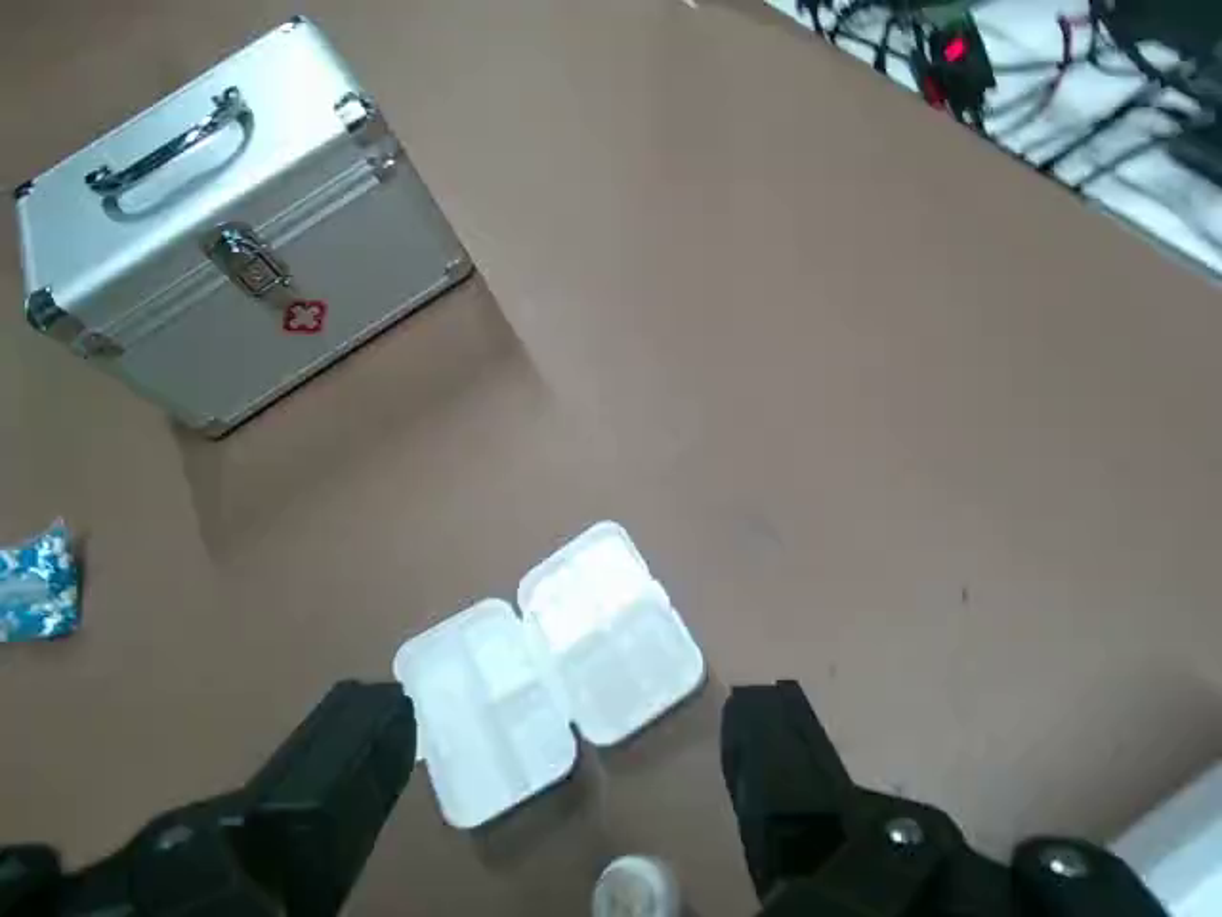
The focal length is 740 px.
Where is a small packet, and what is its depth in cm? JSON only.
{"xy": [37, 583], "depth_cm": 51.6}
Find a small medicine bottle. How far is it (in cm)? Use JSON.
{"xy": [631, 887], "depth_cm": 31.3}
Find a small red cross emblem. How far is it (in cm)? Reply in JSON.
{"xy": [302, 318], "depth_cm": 52.5}
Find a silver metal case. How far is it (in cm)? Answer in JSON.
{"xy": [228, 228], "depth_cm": 45.5}
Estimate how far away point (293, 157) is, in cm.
44.8
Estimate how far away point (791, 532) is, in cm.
41.8
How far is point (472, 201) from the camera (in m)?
0.62
